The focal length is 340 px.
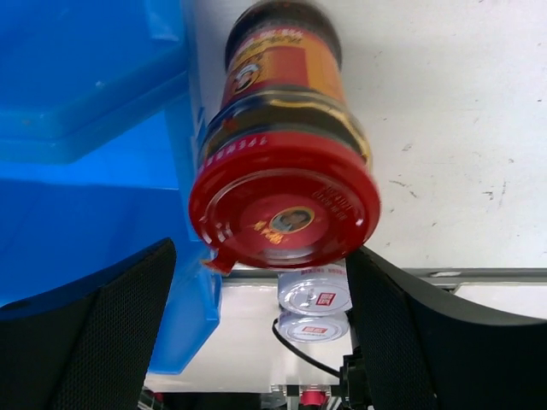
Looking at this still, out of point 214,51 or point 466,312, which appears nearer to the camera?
point 466,312

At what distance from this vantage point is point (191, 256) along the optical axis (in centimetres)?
25.4

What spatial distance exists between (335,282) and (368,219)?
0.123m

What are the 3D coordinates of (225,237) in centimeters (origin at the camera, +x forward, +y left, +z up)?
(12.1, 1.7, -1.0)

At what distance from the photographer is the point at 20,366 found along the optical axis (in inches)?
2.38

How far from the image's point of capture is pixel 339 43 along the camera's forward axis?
0.196 m

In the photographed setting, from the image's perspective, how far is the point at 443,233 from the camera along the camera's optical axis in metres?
0.342

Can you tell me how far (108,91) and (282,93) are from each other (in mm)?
66

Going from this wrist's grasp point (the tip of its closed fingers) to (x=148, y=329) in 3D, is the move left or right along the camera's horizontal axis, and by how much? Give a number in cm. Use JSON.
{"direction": "left", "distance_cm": 3.8}

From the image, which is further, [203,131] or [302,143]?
[203,131]

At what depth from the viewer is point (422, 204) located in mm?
309

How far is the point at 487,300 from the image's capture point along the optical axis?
45.3 cm

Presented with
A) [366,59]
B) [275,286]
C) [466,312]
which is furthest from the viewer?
[275,286]

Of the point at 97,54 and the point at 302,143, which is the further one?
the point at 97,54

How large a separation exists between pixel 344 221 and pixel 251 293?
0.348 meters

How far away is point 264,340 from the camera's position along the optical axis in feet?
1.909

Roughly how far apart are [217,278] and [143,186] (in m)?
0.125

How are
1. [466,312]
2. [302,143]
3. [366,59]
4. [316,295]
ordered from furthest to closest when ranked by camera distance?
[316,295], [366,59], [302,143], [466,312]

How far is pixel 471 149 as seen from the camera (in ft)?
0.850

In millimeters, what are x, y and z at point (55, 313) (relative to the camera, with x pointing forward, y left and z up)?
(70, 46, -22)

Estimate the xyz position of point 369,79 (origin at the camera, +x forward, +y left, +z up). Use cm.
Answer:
(21.7, -6.2, 8.5)

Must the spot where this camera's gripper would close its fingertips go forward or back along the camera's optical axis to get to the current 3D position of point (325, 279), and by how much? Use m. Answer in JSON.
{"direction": "forward", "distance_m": 0.077}

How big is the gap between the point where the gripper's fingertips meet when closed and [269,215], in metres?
0.040

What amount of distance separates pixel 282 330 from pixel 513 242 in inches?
10.41

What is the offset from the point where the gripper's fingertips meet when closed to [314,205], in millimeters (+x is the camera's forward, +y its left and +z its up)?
(-42, -20, 18)

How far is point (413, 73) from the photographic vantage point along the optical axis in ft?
0.700

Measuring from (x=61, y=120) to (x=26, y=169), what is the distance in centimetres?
20.7
